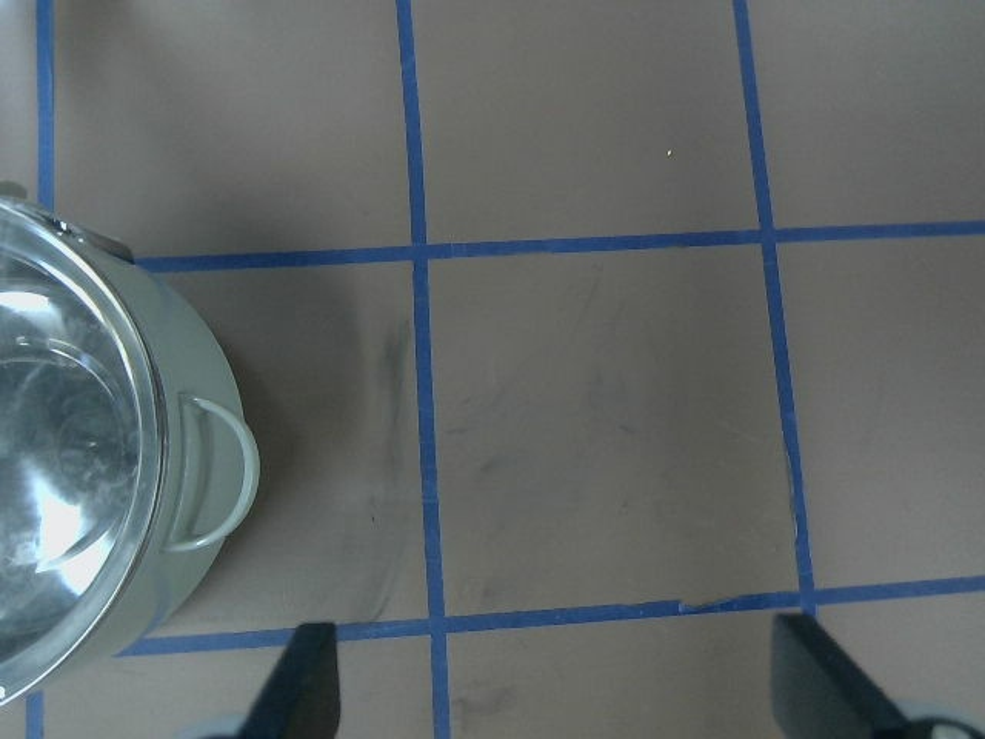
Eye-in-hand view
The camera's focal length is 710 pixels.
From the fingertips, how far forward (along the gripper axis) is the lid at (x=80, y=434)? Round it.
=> 9 in.
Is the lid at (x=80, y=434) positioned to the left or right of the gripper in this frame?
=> Left.
